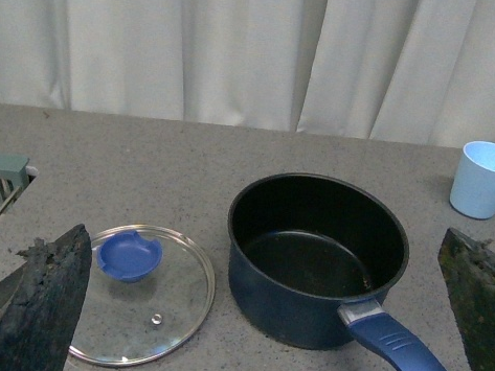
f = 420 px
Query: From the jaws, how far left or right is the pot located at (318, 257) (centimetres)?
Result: right: 9.6 centimetres
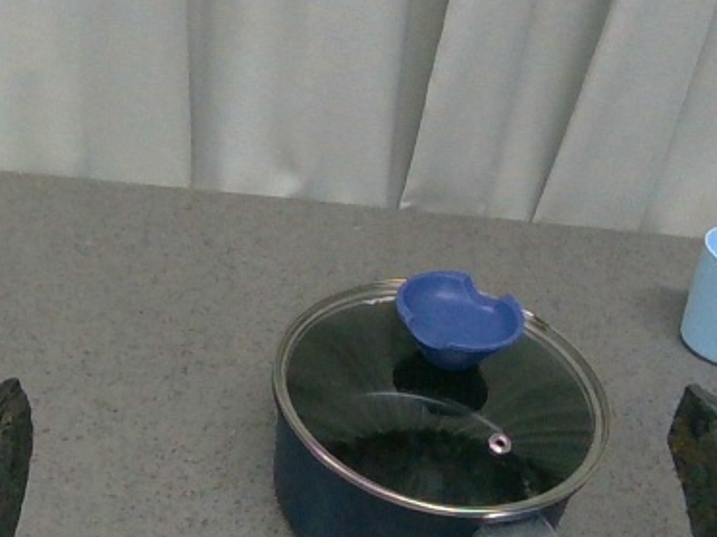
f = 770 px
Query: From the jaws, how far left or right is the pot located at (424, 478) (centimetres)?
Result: right: 6.1 centimetres
